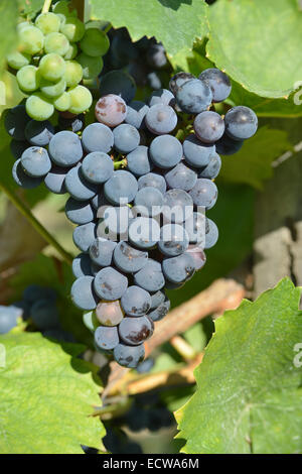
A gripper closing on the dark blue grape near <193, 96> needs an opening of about 0.6in.
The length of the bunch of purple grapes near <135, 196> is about 4.9in.
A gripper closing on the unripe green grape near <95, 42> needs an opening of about 0.5in.
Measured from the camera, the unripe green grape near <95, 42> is 13.4in away.
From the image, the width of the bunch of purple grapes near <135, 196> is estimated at 3.4in.
